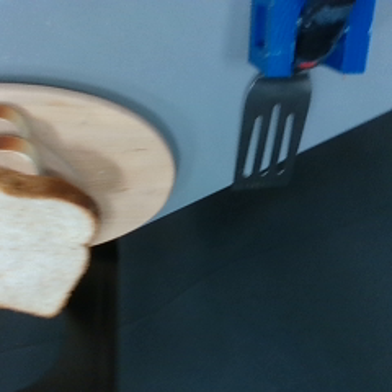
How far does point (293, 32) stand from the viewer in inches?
9.09

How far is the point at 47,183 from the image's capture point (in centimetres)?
25.5

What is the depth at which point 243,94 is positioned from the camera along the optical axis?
0.299 meters

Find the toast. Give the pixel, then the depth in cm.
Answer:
[3, 237], 26.7 cm

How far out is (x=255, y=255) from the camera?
48.5 centimetres

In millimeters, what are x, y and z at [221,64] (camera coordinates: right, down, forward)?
(14, -75, 285)

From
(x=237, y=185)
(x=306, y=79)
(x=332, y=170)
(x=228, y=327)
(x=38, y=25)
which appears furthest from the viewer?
(x=332, y=170)

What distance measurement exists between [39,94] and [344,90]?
0.587ft

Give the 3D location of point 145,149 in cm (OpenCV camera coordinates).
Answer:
(-2.9, -2.7, 29.4)

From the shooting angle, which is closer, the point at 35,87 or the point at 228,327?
the point at 35,87

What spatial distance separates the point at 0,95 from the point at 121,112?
6.2 centimetres

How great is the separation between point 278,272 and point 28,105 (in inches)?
11.09

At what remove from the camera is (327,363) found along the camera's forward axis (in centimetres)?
38.7

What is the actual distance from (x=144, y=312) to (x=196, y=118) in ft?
0.876

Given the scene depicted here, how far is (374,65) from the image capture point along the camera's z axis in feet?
0.985

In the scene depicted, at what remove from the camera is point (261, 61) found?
24.7cm

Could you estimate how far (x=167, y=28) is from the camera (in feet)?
0.872

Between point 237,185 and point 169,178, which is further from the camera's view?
point 237,185
